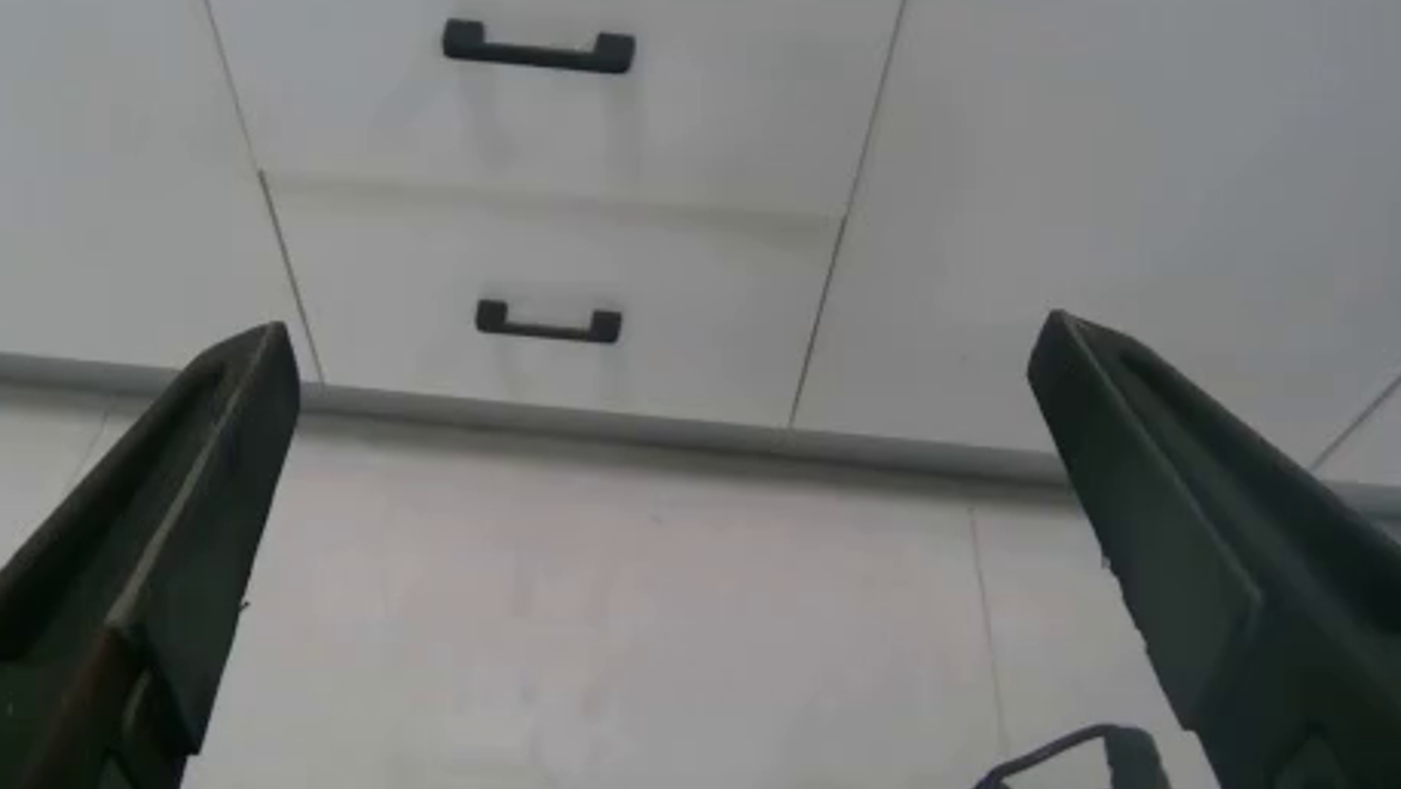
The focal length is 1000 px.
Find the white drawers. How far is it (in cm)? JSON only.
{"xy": [695, 114], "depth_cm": 56.9}
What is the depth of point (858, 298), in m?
0.664
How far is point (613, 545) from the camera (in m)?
0.810
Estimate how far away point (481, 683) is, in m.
0.738
